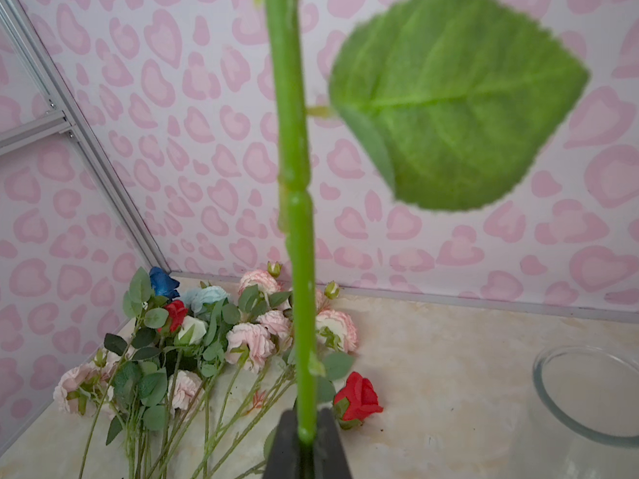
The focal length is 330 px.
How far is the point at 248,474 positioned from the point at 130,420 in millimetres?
196

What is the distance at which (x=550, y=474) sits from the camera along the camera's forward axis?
234mm

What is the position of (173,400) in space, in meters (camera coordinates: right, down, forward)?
(-0.218, 0.225, 0.473)

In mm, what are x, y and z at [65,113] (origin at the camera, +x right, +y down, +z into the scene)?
(-513, -237, 630)

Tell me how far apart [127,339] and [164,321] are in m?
0.224

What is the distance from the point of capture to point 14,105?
579mm

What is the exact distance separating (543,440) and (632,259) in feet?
1.163

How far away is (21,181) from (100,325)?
32.9cm

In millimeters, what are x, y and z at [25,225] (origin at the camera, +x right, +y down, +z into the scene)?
(-569, -25, 599)

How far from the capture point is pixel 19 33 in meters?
0.563

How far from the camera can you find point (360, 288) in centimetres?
64.5

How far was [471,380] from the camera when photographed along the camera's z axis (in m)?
0.439

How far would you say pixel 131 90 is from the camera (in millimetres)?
588

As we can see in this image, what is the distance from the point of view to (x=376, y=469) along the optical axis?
1.247 feet

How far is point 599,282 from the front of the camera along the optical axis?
47.9 centimetres

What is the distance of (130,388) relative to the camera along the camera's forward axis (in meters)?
0.472

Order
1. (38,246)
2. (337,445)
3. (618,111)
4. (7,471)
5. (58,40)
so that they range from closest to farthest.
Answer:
(337,445), (618,111), (7,471), (58,40), (38,246)

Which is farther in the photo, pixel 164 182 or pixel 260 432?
pixel 164 182

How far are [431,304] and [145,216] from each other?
0.670m

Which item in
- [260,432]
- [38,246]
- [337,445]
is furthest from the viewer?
[38,246]

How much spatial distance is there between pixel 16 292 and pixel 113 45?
46.7cm

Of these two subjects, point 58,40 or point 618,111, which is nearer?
point 618,111

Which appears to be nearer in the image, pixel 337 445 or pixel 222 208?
pixel 337 445
